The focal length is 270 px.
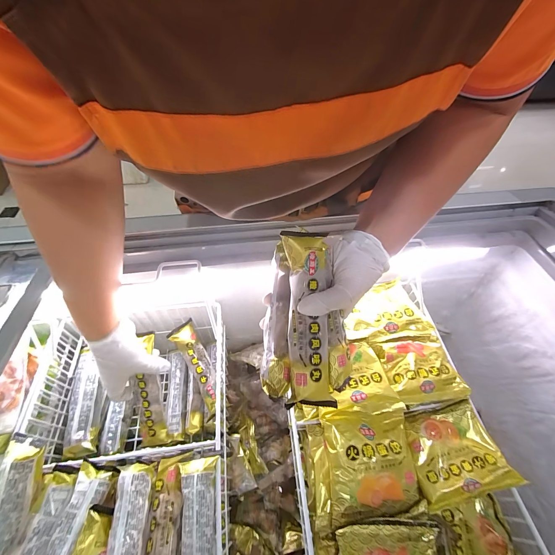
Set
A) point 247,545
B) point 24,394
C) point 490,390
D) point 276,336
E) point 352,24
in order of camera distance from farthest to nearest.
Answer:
point 490,390 > point 247,545 > point 24,394 > point 276,336 > point 352,24

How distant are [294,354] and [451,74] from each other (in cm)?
26.0

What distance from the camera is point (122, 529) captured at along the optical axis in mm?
301

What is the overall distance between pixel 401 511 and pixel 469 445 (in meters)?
0.125

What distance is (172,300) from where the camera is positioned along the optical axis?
48.6 cm

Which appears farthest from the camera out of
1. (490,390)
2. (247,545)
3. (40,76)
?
(490,390)

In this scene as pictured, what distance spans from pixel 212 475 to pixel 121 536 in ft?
0.346

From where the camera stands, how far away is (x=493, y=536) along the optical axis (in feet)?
1.072

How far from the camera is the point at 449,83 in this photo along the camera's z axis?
0.191 m

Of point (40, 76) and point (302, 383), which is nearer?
point (40, 76)

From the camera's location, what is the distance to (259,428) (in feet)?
2.020

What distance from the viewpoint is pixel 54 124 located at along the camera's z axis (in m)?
0.195

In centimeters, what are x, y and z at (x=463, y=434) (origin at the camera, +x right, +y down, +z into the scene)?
(25.4, 21.5, 37.3)

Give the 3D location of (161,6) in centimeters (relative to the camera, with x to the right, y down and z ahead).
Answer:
(-5.5, -12.8, 12.9)

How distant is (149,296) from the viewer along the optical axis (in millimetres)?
463

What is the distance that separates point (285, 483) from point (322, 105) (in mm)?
636

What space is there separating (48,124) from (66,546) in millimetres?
419

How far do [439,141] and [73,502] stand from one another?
1.872 ft

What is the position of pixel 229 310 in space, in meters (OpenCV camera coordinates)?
(-0.094, 0.065, 0.533)

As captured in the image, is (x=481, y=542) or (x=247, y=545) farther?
(x=247, y=545)

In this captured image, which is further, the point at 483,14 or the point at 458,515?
the point at 458,515

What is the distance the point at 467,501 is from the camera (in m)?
0.343

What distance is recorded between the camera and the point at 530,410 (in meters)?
0.509
